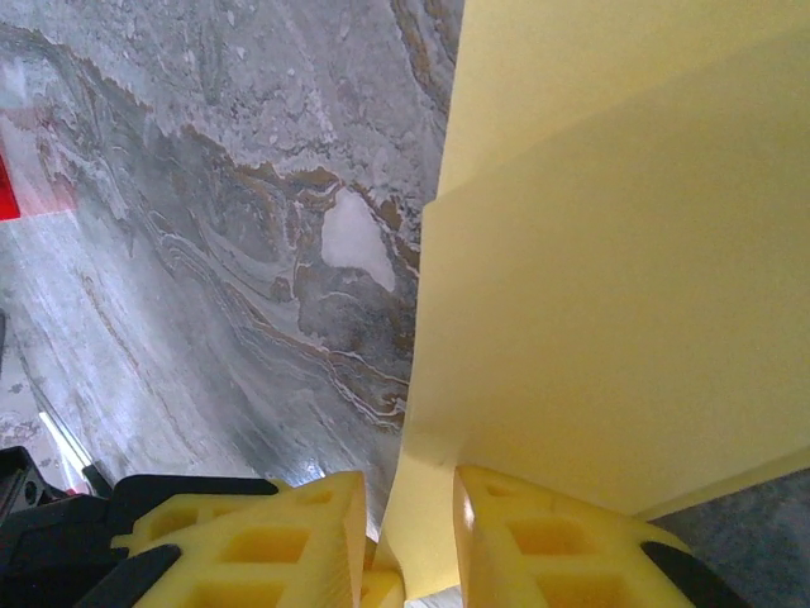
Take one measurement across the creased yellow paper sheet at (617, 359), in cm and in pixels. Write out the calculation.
Actual size ≈ 5.3 cm
Endpoints: (543, 141), (666, 503)
Apparent size = √((666 − 543)² + (503 − 141)²) = 382 px
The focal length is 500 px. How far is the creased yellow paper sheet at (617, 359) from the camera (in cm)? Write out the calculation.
Depth = focal length × actual size ÷ apparent size = 500 × 5.3 ÷ 382 = 6.9 cm
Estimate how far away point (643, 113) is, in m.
0.056
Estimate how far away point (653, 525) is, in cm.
7.1
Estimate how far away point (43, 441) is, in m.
0.603
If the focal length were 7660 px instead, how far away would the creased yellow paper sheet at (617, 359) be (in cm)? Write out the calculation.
Depth = focal length × actual size ÷ apparent size = 7660 × 5.3 ÷ 382 = 106.3 cm
